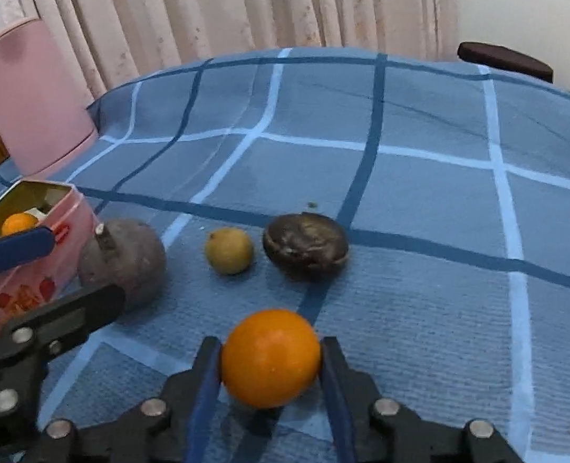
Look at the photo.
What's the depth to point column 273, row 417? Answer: 0.112m
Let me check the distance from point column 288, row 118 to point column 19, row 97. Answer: 0.346m
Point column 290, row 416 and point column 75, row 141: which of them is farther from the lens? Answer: point column 75, row 141
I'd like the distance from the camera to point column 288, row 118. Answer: 0.291m
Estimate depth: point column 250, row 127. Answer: 0.294m
